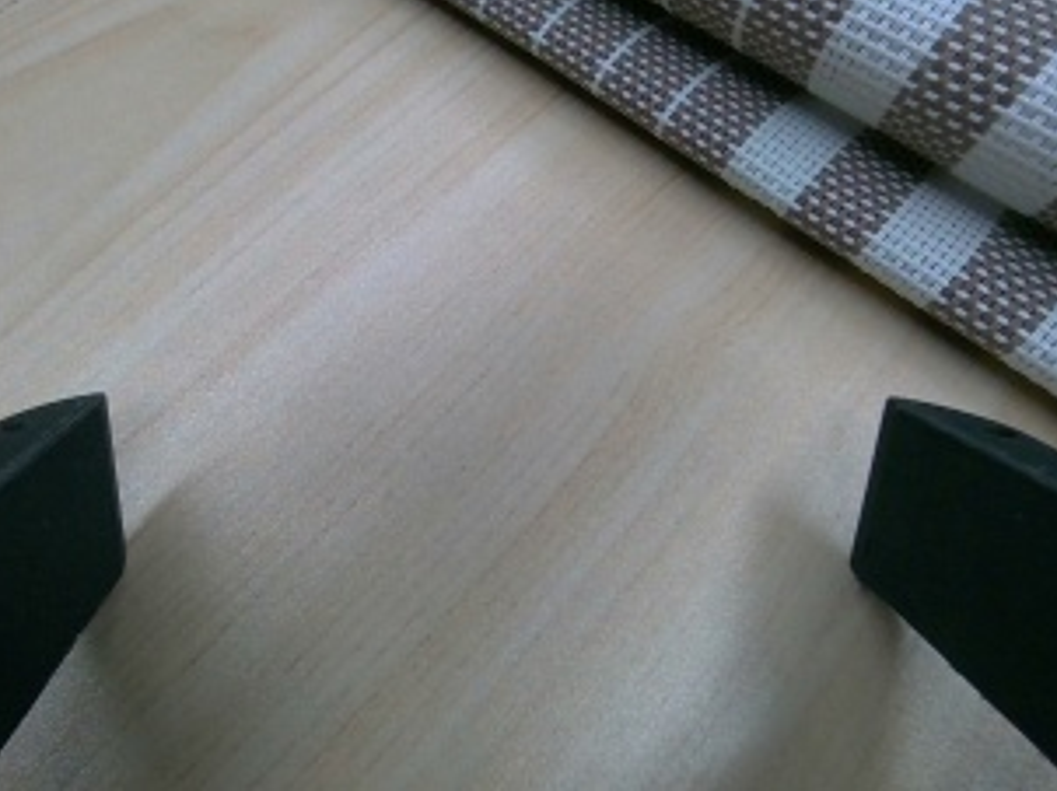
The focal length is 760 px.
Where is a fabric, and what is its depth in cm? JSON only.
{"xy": [964, 257], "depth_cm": 10.6}
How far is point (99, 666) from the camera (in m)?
0.092
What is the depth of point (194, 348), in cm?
11.2
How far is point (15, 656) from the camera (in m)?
0.065
